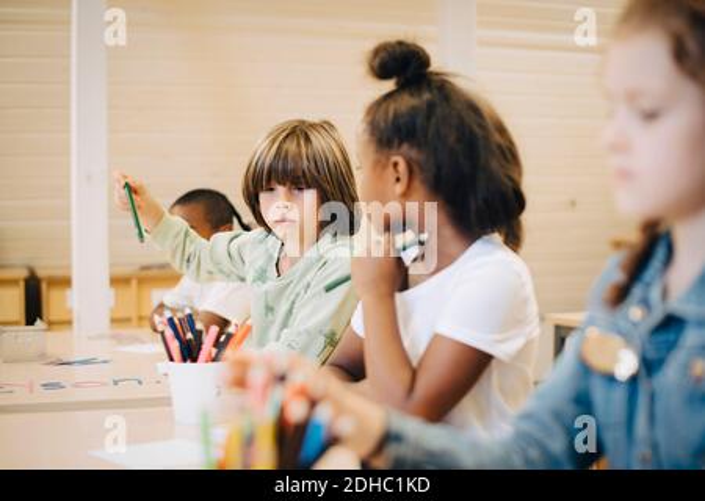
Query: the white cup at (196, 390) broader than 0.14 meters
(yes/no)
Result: no
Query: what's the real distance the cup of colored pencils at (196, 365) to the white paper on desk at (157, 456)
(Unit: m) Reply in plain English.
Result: Close to 0.20 meters.
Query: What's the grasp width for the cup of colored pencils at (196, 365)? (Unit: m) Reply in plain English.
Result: 0.10 meters or so.
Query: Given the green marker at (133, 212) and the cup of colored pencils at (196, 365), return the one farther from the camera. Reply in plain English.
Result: The green marker lies farther out.
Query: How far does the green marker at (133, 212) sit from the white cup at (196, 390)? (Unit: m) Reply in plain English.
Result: Roughly 0.73 meters in a straight line.
